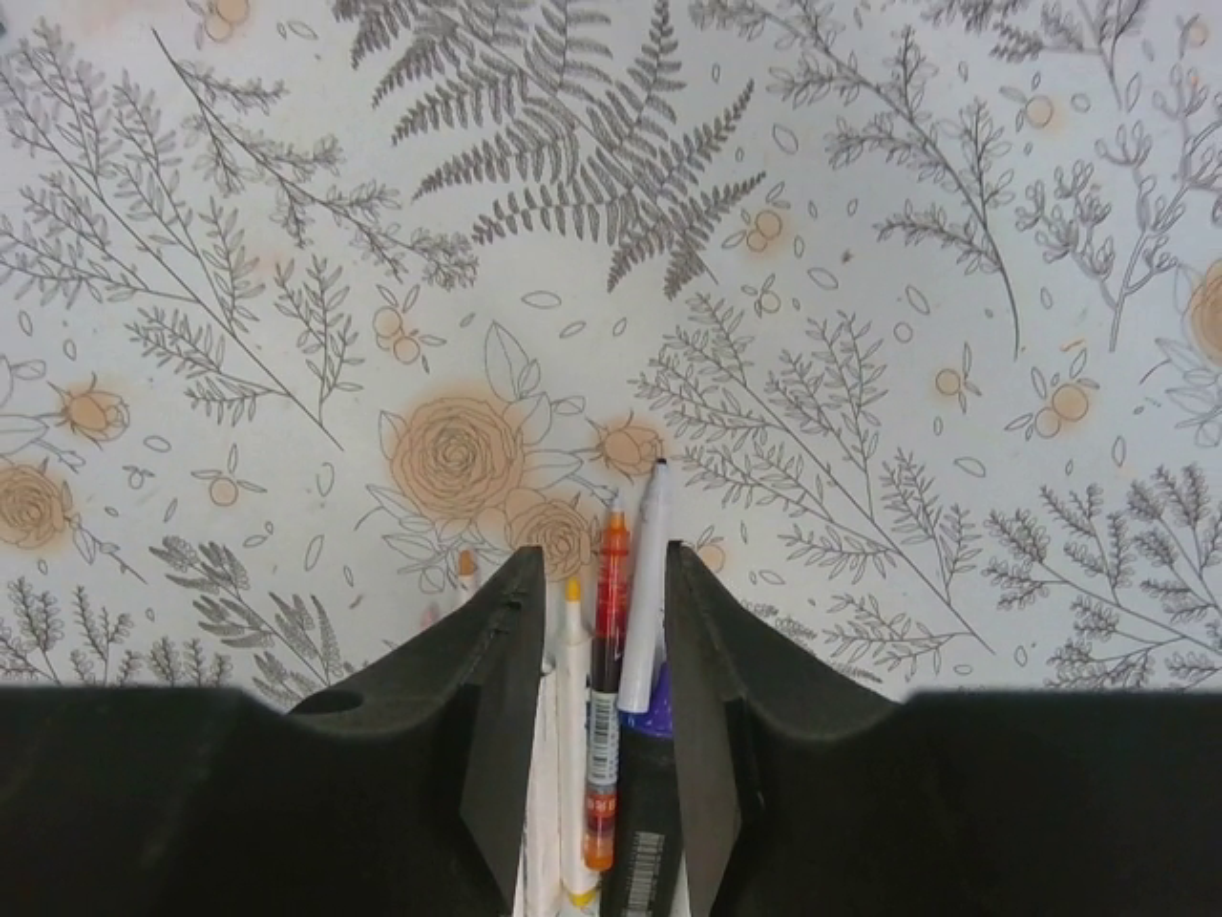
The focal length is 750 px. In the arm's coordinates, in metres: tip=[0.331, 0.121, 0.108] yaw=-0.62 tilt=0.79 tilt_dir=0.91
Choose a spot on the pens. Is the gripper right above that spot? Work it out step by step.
Pens: pixel (611, 650)
Spot straight below the gripper: (596, 500)
Gap right in the picture ≈ 0.004 m
Gap up in the picture ≈ -0.047 m
Picture right, in the arm's axes = (cos(yaw), sin(yaw)) = (cos(-0.62), sin(-0.62)) = (0.814, -0.581)
Picture up, in the arm's axes = (-sin(yaw), cos(yaw)) = (0.581, 0.814)
Move = gap right × picture right + gap up × picture up = 0.004 × (0.814, -0.581) + (-0.047) × (0.581, 0.814) = (-0.024, -0.041) m
New position = tip + move = (0.331, 0.121) + (-0.024, -0.041) = (0.307, 0.080) m
Length of the move = √((-0.024)² + (-0.041)²) = 0.048 m
Lined up (within 0.02 m)? 0.048 ≥ 0.02, so no
